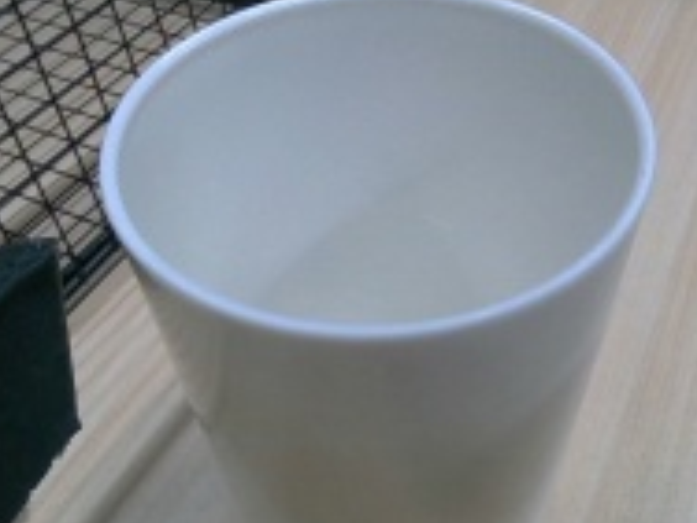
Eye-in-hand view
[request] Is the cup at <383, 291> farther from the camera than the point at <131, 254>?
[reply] Yes.
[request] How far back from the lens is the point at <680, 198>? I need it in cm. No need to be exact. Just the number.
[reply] 24
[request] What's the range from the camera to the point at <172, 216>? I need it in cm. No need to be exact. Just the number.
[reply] 13
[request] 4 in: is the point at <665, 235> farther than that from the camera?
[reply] Yes.
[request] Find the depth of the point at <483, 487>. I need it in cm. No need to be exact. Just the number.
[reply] 12
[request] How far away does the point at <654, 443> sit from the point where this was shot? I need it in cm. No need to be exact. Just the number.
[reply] 18
